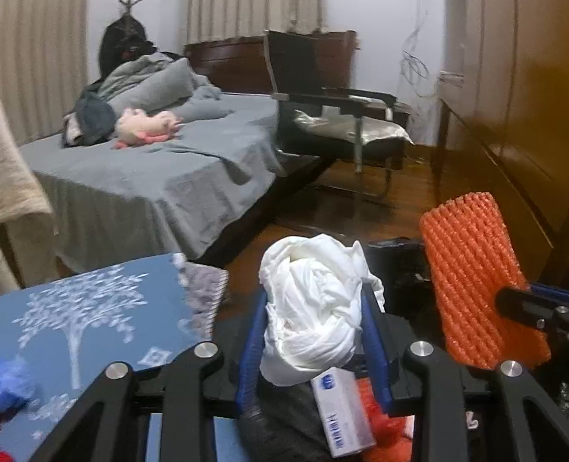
**Is the pink plush toy at (146, 126) in front of the bed at (154, 173), as seen from the camera?**
no

**How far back from the lens is the coat stand at (130, 4)? Tell me briefly.**
2.085 metres, roughly.

**Based on this photo, what's the distance between the pink plush toy at (146, 126) and the tall wooden wardrobe at (527, 39)? Tell me briefly.**
Roughly 1.270 metres.

**Next: the spot at pixel (111, 176) or the tall wooden wardrobe at (527, 39), which is closer to the camera? Tell me briefly.**
It looks like the tall wooden wardrobe at (527, 39) is nearer.

**How far is the coat stand at (130, 4) from the bed at (154, 173)? Tell me briefly.**
About 2.634 metres, straight-line.

